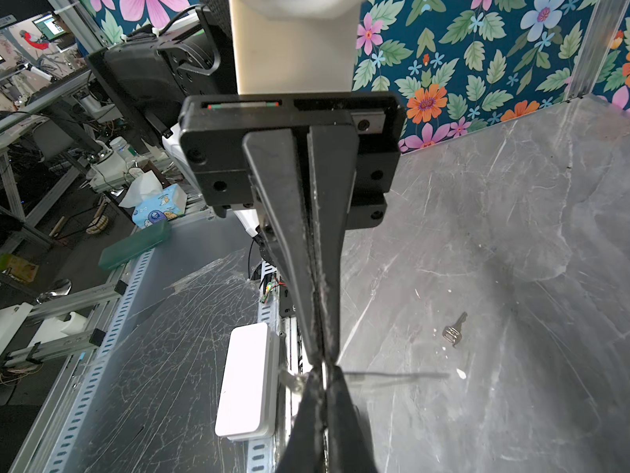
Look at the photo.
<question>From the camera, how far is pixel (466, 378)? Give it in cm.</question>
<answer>36.1 centimeters</answer>
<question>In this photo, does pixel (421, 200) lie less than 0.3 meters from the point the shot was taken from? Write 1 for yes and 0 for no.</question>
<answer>0</answer>
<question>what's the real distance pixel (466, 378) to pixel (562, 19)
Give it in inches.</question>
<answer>29.3 inches</answer>
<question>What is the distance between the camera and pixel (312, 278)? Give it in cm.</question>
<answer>9.2 centimeters</answer>
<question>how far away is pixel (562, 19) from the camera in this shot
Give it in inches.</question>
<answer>21.7 inches</answer>
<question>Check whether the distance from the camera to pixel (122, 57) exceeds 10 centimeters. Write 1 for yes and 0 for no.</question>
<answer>1</answer>
